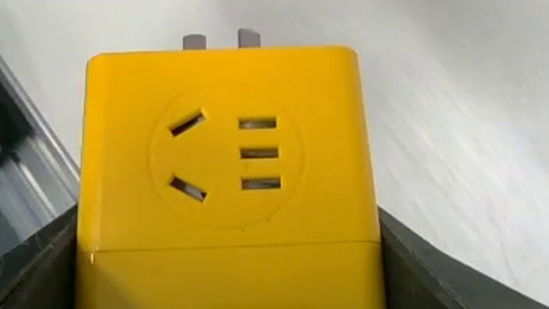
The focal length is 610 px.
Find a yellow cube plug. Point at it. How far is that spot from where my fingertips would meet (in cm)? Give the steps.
Where the fingertips would meet: pixel (231, 210), depth ≈ 14.9 cm
Yellow cube plug: pixel (230, 229), depth ≈ 11.3 cm
Forward = object depth - fingertip depth = 11.3 - 14.9 = -3.6 cm
Right of the fingertips ≈ 0.0 cm
Down from the fingertips ≈ -0.1 cm
Distance = √(forward² + right² + down²) = √((-3.6)² + 0.0² + (-0.1)²) = 3.6 cm
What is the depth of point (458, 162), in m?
0.32
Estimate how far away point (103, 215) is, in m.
0.11
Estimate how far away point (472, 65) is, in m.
0.31
